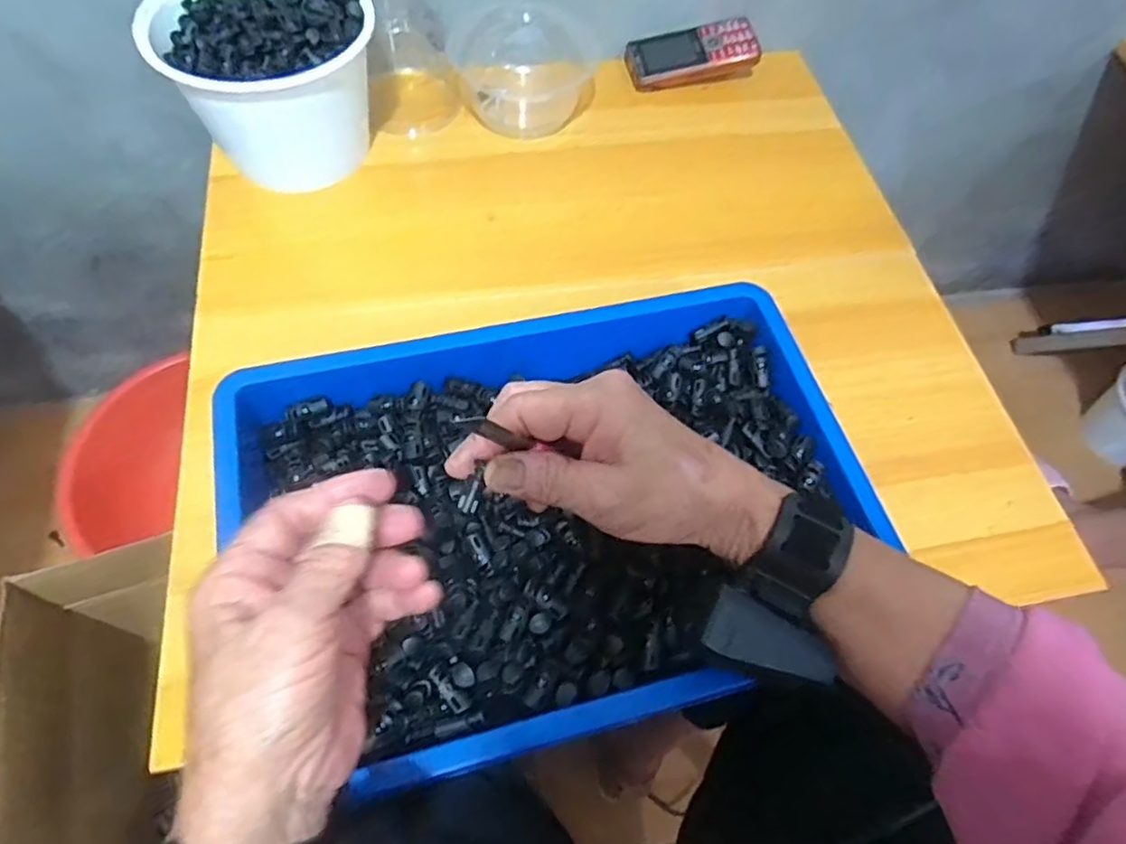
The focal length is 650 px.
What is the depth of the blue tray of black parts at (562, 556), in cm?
40.9
